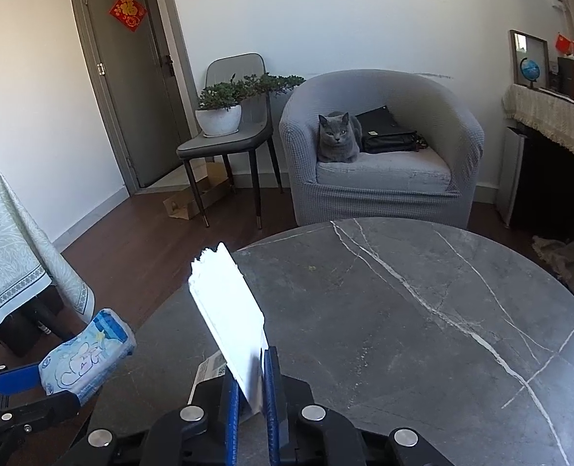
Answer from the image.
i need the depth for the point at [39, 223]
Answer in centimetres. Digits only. 147.9
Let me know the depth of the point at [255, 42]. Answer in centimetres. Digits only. 138.1
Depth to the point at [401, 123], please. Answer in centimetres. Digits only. 123.0
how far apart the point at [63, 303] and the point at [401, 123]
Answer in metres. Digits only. 1.764
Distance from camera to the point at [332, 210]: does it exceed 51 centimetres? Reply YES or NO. YES
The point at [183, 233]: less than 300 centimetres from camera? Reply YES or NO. YES
